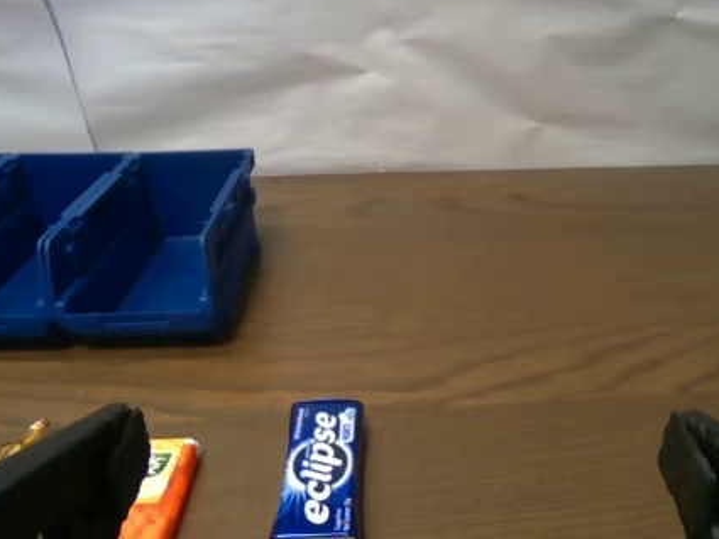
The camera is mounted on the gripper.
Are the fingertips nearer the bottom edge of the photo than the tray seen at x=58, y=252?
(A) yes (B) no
A
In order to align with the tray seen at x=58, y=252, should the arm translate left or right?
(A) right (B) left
B
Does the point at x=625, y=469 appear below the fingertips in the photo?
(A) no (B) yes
B
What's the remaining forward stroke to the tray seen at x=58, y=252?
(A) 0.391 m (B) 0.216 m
B
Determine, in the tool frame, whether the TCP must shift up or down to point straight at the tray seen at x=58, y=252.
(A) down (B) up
A
